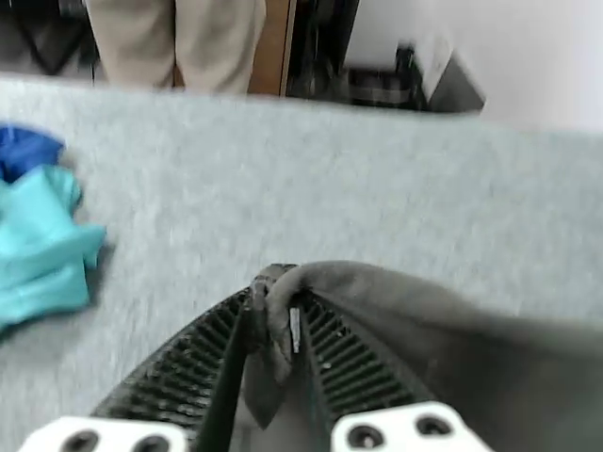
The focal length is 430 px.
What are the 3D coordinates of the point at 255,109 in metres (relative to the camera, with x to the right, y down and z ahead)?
(-0.045, -0.144, 0.555)

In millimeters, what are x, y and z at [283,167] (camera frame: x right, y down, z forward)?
(-9, -62, 494)

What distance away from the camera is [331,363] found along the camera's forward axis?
3.70 inches

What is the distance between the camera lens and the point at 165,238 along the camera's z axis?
424mm

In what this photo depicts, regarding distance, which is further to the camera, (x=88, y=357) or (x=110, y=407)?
(x=88, y=357)

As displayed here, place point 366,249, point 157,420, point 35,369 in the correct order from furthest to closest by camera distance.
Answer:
point 366,249, point 35,369, point 157,420

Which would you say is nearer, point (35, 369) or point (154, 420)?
point (154, 420)

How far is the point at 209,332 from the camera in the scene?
0.105m

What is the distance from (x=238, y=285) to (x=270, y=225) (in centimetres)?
7.6

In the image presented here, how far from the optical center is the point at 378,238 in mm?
437

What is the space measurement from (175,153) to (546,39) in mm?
798

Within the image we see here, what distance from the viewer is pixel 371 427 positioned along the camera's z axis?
0.239 ft

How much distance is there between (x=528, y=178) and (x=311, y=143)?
10.08 inches

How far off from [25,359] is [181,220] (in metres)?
0.177

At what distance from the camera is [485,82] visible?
3.489 ft

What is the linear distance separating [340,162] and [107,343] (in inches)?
12.11

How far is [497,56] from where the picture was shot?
39.81 inches

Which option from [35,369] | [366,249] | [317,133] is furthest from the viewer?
[317,133]

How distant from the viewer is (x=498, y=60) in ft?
3.309

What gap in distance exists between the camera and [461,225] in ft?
1.488

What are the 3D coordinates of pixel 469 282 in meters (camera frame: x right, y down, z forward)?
(0.172, 0.059, 0.412)

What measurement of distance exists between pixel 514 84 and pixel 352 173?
68.2cm

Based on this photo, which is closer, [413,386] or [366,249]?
[413,386]
